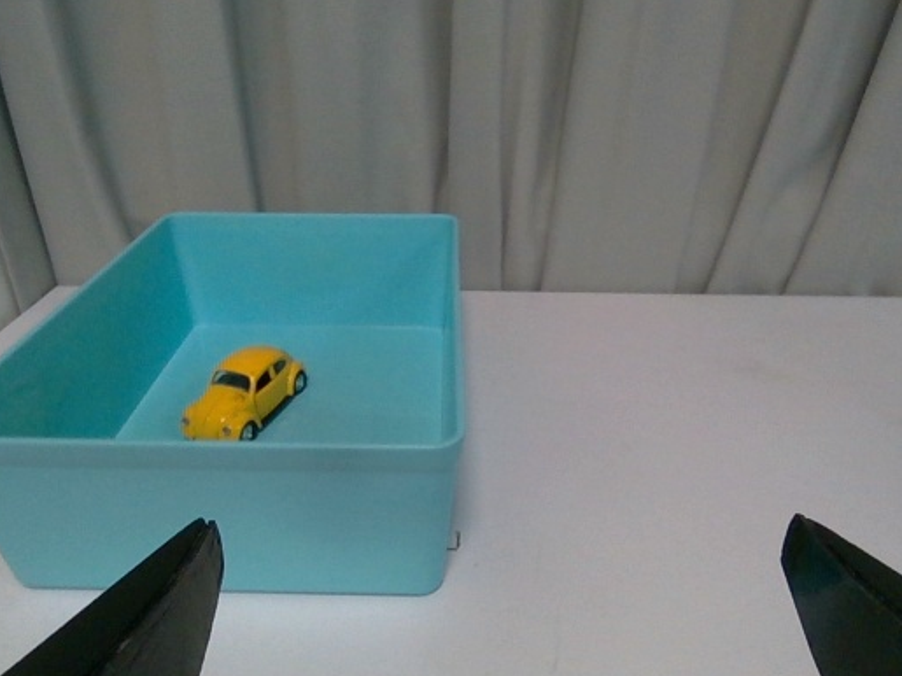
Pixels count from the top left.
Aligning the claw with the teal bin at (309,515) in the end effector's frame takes 2.5 inches to the left and 5.8 inches down.
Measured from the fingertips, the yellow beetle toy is 14.7 inches away.
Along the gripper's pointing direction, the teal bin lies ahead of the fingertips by 6.7 inches.
